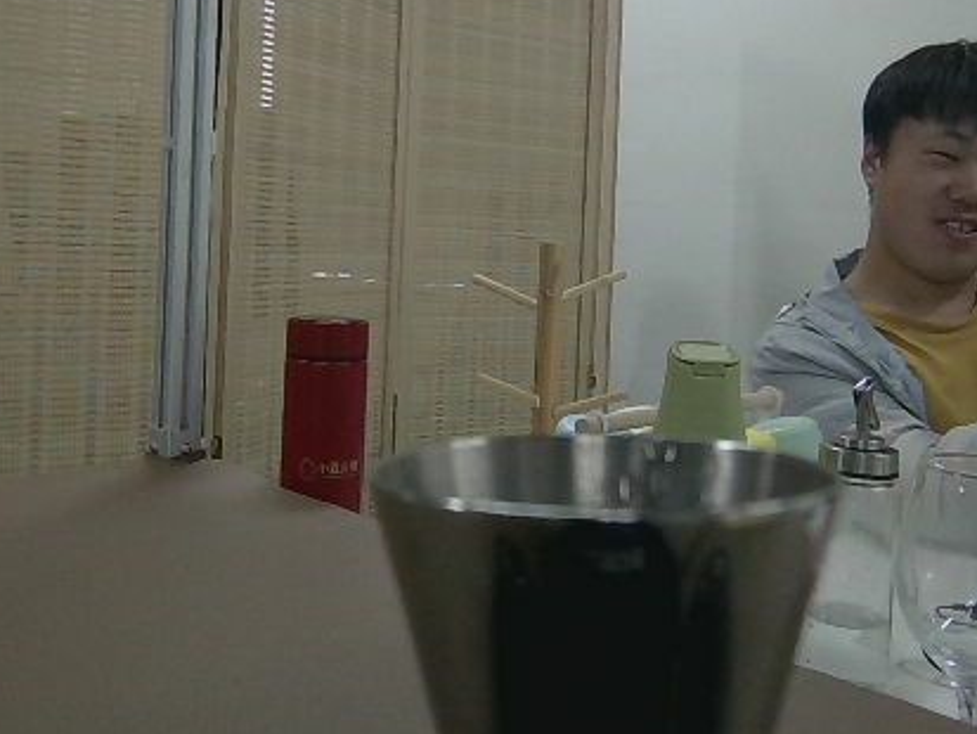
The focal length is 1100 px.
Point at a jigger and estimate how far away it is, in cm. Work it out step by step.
Location: (604, 590)
Edge pixels: (412, 634), (796, 634)
Apparent size = 796 - 412 = 384 px
Actual size ≈ 8.4 cm
Depth = focal length × actual size / apparent size = 1100 × 8.4 / 384 = 24.1 cm
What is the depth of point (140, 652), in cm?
49.1
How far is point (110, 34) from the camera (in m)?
1.345
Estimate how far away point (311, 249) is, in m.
1.590
